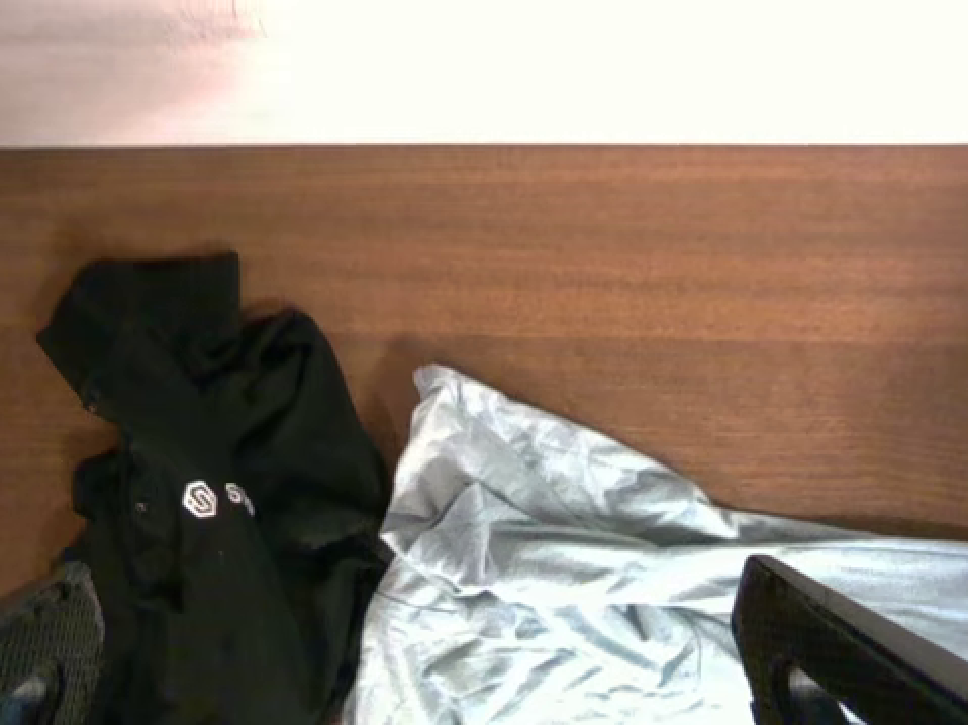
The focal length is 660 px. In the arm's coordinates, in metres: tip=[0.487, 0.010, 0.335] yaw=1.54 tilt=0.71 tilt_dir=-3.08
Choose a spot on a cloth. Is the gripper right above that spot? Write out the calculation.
Cloth: pixel (548, 614)
Spot straight below the gripper: (459, 547)
Error right in the picture ≈ 0.053 m
Error up in the picture ≈ -0.038 m
Picture right, in the arm's axes = (cos(yaw), sin(yaw)) = (cos(1.54), sin(1.54)) = (0.031, 1.000)
Picture up, in the arm's axes = (-sin(yaw), cos(yaw)) = (-1.000, 0.031)
Move = error right * picture right + error up * picture up = 0.053 * (0.031, 1.000) + (-0.038) * (-1.000, 0.031) = (0.040, 0.052) m
Goal = tip + move = (0.487, 0.010) + (0.040, 0.052) = (0.527, 0.062) m
Length of the move = sqrt(0.040^2 + 0.052^2) = 0.066 m
Lined up (within 0.02 m)? 0.066 >= 0.02, so no
